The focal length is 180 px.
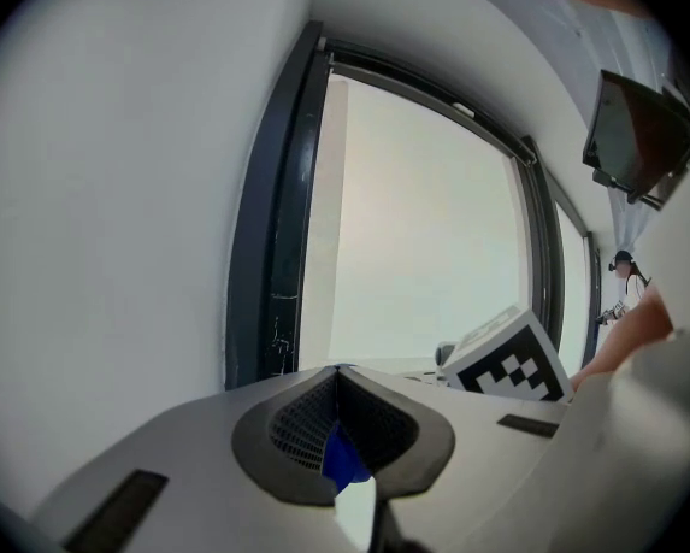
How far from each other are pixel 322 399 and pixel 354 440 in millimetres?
35

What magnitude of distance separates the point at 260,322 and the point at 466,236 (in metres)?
0.497

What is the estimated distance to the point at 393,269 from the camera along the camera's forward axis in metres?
0.353

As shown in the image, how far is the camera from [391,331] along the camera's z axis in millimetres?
346

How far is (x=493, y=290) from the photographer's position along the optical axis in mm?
449

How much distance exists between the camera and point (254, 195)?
0.181 metres

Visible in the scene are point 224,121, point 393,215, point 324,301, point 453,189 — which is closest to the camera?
point 224,121

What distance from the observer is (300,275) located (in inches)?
8.90

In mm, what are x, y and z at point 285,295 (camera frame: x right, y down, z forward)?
(-72, 24, 214)

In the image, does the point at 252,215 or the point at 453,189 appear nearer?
the point at 252,215

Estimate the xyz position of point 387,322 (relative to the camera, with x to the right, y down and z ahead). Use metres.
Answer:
(0.082, 0.089, 0.344)

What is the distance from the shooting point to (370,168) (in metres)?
0.352

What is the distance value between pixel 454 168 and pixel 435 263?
300mm

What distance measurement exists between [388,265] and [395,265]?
16mm

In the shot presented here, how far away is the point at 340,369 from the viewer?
0.327 ft

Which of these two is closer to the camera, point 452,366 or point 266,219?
point 452,366

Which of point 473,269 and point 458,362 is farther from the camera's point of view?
point 473,269

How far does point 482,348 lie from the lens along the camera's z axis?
3.33 inches

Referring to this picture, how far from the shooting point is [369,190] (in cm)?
34.8

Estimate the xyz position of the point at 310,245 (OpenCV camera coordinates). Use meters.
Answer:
(-0.060, -0.055, 0.310)

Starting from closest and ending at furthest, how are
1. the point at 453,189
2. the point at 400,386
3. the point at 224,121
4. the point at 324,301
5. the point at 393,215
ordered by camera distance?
the point at 400,386, the point at 224,121, the point at 324,301, the point at 393,215, the point at 453,189

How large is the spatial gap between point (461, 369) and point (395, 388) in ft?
0.147

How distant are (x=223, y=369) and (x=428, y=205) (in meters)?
0.477
